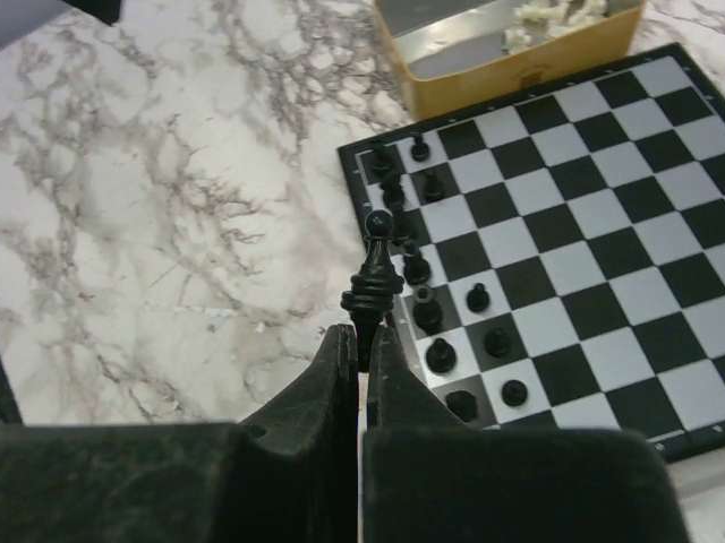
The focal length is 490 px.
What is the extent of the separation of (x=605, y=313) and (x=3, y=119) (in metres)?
0.587

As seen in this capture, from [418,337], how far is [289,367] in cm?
9.3

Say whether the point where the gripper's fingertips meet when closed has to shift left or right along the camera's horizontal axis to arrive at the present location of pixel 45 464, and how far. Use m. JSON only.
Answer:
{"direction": "left", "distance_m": 0.023}

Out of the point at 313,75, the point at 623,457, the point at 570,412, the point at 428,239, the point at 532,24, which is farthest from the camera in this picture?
the point at 313,75

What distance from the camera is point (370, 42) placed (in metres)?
0.461

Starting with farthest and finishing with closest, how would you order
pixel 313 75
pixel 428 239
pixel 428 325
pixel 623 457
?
pixel 313 75 > pixel 428 239 > pixel 428 325 > pixel 623 457

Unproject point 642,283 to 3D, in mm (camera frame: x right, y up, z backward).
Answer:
(176, -7, -299)

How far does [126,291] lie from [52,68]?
307mm

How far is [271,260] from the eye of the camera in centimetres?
37.9

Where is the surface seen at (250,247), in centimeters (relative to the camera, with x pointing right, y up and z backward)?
(-8.6, 1.9, -38.8)

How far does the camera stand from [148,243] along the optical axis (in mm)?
409

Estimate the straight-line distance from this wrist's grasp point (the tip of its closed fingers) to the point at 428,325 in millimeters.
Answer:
169

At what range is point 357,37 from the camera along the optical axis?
0.467 meters

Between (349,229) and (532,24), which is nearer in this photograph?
(349,229)

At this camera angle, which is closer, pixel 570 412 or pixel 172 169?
pixel 570 412

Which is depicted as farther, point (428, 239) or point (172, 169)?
point (172, 169)

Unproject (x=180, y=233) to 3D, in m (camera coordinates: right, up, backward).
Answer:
(-0.147, 0.031, -0.407)

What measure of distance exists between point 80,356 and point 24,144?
251 millimetres

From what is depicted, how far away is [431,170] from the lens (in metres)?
0.366

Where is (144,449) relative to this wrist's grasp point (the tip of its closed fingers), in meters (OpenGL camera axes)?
(-0.017, 0.008, 0.116)

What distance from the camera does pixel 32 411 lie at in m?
0.363

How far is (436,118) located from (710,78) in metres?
0.219

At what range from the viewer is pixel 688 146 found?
333mm

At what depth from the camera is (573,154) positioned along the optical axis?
34.8 cm

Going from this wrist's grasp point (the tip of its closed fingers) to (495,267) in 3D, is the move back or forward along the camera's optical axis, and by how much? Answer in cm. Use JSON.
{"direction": "forward", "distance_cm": 17.4}

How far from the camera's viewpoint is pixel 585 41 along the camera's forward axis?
362 millimetres

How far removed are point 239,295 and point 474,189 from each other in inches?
7.45
